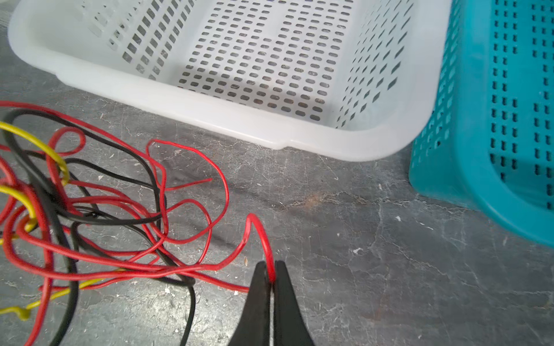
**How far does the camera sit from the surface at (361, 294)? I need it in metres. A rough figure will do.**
0.17

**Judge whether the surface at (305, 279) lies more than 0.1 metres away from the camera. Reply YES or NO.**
YES

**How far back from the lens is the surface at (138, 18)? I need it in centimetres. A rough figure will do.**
19

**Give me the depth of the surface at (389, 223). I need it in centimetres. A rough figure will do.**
18

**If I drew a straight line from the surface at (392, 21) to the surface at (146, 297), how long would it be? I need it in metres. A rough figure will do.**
0.30

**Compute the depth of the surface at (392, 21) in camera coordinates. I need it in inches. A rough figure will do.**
6

